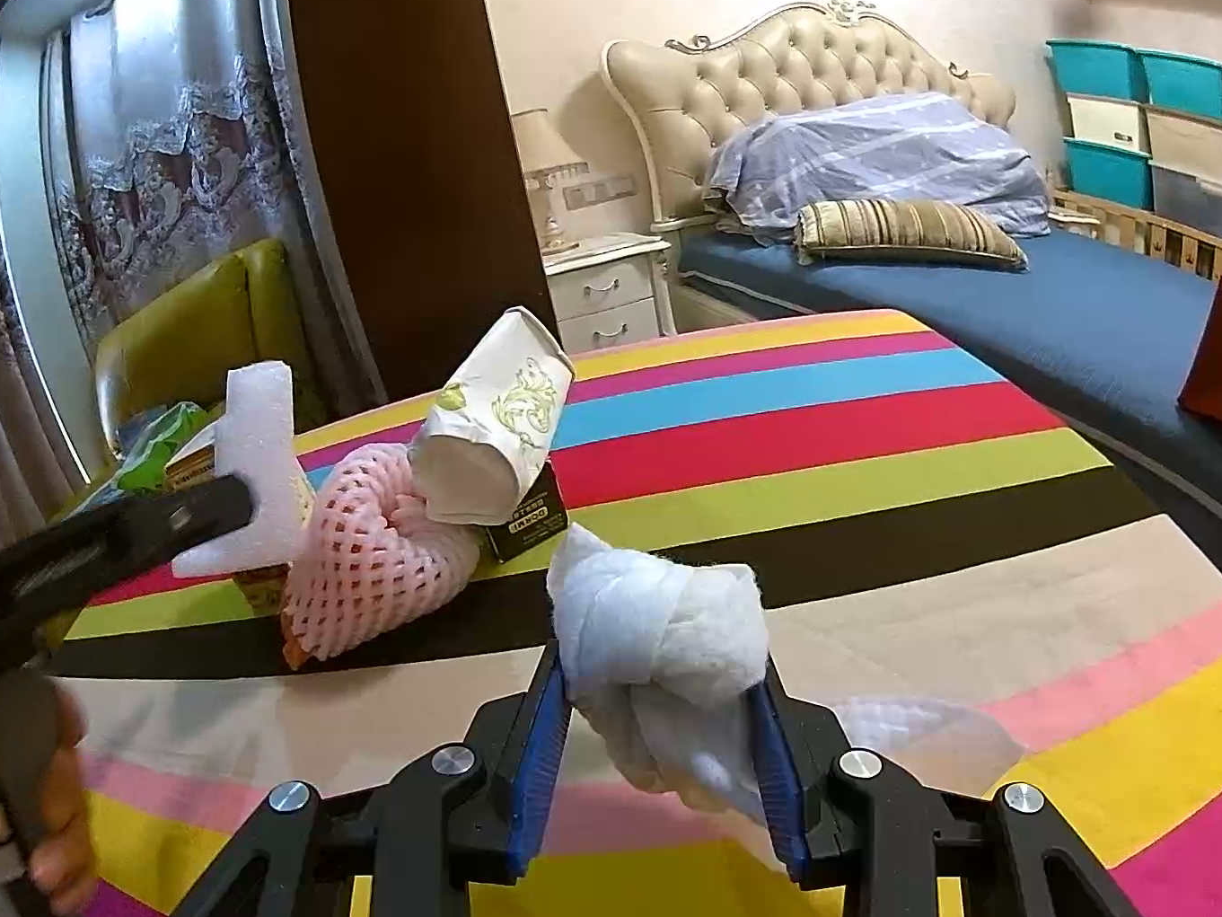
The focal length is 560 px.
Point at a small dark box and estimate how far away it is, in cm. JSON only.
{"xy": [530, 527], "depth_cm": 24.8}
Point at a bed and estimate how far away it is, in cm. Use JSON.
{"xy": [1055, 307], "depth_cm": 77.1}
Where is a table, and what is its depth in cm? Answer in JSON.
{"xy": [920, 487], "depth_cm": 23.8}
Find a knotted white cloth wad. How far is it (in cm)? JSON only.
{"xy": [660, 621], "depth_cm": 10.0}
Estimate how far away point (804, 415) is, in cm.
30.8
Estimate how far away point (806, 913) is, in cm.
11.2
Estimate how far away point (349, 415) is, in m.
1.651
